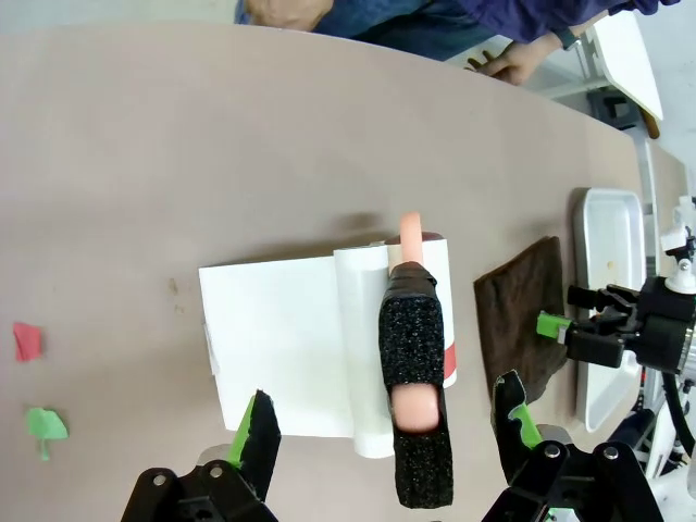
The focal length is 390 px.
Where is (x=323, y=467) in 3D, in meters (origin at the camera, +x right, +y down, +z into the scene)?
(-0.018, 0.149, 0.268)

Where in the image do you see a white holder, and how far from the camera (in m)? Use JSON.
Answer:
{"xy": [282, 347], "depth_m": 0.209}

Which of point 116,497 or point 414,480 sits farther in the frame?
point 116,497

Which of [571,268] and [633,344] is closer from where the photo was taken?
[633,344]

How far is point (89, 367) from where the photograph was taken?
0.605 ft

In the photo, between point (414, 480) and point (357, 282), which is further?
point (357, 282)

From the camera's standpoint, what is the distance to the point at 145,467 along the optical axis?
0.651 ft

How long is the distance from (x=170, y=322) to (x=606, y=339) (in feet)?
1.206

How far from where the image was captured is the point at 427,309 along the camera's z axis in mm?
118

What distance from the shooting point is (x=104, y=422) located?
0.187 meters

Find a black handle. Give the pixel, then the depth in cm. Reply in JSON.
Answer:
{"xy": [413, 381], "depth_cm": 12.0}

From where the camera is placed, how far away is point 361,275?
0.181 meters

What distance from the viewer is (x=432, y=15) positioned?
1.361 feet

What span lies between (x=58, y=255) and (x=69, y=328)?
4.1 cm

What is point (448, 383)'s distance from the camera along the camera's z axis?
25.6 cm

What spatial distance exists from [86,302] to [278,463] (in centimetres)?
16.4

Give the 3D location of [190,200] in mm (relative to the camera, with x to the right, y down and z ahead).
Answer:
(-92, -39, 217)

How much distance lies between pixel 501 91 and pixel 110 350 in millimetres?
435

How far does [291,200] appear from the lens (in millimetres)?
253
